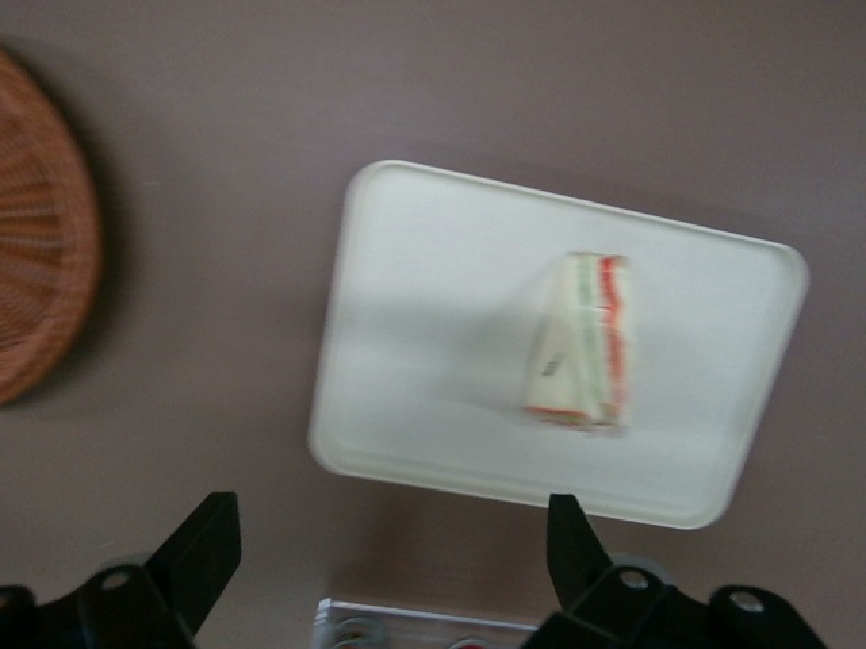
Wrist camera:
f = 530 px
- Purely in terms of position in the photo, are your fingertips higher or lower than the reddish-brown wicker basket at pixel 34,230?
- Lower.
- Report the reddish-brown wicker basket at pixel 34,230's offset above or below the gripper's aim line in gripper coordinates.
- Up by 89 mm.
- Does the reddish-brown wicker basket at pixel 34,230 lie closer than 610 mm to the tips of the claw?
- Yes.
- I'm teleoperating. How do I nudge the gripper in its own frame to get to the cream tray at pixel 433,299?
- Right by 11 mm, then up by 34 mm, then forward by 274 mm.
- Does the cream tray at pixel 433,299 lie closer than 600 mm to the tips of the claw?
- Yes.
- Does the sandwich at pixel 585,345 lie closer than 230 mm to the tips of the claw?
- No.
